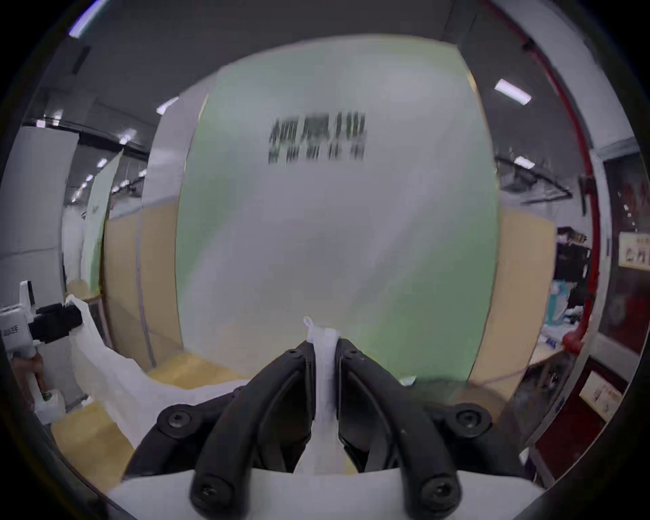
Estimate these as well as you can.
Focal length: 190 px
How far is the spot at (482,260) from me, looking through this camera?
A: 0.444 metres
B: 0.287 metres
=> A: 0.444 metres
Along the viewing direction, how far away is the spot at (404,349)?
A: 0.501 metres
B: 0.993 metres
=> A: 0.501 metres
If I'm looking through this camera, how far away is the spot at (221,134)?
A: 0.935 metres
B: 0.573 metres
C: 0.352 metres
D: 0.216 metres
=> B: 0.573 metres
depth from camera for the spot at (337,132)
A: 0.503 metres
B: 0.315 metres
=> A: 0.503 metres
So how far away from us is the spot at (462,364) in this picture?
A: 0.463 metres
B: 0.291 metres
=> A: 0.463 metres
